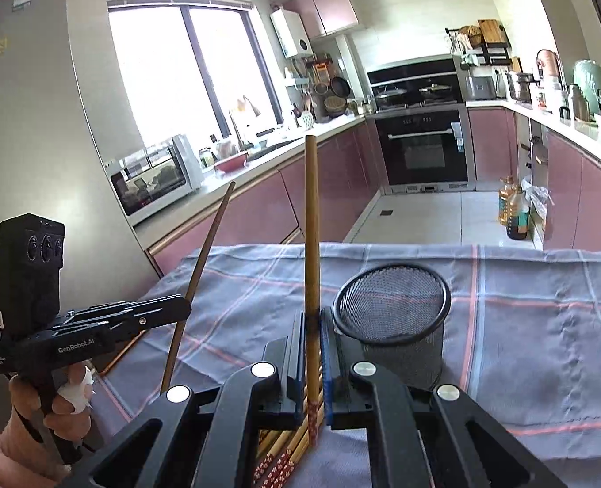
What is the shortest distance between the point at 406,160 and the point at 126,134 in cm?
212.9

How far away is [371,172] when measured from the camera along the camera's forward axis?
2273 millimetres

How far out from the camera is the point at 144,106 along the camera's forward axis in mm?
1244

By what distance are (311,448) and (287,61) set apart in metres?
2.709

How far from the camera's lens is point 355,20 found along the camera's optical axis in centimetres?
186.8

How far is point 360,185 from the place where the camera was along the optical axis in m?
2.081

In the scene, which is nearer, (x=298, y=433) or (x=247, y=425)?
(x=247, y=425)

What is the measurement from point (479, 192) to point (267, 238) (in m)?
1.906

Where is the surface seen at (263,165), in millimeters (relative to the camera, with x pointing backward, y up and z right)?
(-1136, 339, -162)

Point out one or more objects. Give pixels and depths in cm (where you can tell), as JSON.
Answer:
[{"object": "lighter chopstick", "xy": [310, 220]}, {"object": "grey-blue checked cloth", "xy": [552, 320]}, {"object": "black mesh cup", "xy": [391, 312]}, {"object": "oven", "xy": [422, 149], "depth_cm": 206.5}]

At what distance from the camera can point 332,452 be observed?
177mm

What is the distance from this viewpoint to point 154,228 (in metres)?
0.745

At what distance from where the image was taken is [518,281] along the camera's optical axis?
0.246 m

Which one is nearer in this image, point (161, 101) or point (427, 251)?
point (427, 251)

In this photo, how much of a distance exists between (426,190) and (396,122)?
0.670 meters

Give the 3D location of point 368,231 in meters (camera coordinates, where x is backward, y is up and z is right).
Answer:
(-1.991, 0.092, 0.505)

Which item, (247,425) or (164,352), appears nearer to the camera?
(247,425)

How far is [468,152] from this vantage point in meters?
1.858
